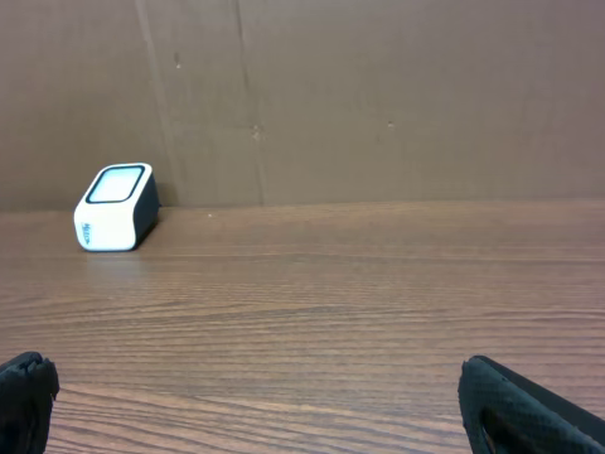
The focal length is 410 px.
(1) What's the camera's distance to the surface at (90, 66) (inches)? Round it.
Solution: 23
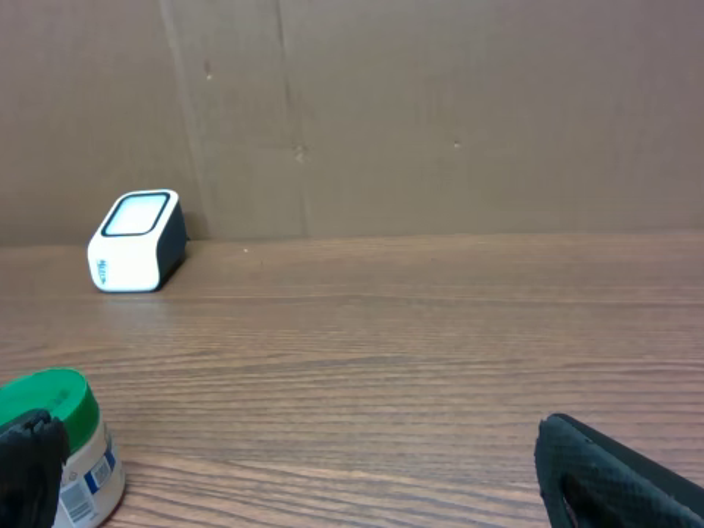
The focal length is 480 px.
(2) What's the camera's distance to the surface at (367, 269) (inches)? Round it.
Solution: 22
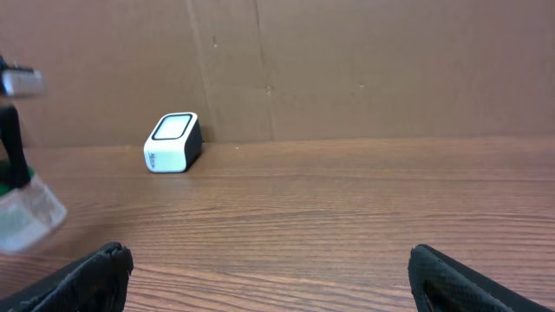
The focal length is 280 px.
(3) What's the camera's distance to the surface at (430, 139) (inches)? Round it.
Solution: 22
